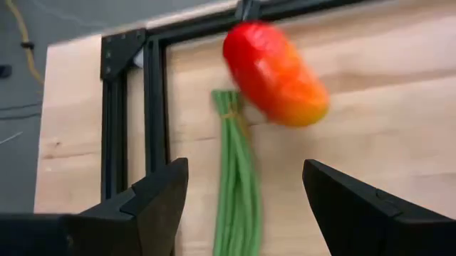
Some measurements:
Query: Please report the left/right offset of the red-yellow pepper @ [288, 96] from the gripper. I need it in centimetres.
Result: right 5 centimetres
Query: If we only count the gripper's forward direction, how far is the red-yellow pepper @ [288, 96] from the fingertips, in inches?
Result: 5 inches
